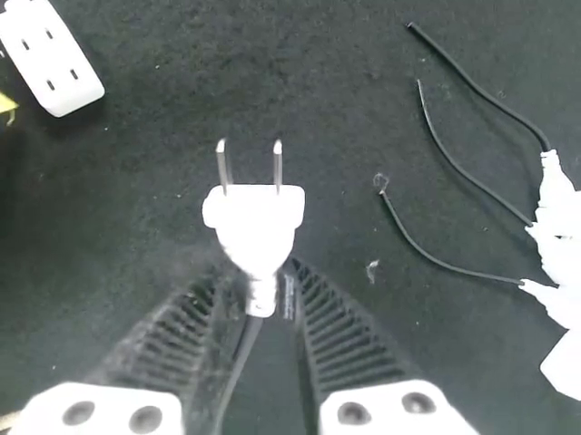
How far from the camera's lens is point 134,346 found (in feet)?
0.290

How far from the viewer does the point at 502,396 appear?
28.2 cm

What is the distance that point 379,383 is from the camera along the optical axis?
81 mm

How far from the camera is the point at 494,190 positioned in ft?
0.925

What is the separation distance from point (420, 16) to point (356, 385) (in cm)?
25.7

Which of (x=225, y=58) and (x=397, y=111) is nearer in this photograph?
(x=225, y=58)

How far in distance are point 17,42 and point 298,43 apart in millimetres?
145

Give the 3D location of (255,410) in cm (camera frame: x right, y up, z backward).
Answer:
(-1.7, -11.5, -23.8)

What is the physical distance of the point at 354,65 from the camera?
0.840 ft

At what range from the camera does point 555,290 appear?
0.956ft

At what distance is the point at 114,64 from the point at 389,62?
0.163 metres

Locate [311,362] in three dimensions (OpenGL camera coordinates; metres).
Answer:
(0.006, -0.032, -0.087)

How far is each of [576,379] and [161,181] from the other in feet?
1.034

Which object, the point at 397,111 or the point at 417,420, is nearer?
the point at 417,420

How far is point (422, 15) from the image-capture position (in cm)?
26.9

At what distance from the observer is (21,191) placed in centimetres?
20.9

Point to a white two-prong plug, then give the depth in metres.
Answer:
(253, 213), 0.110 metres

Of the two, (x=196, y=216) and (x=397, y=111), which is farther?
(x=397, y=111)
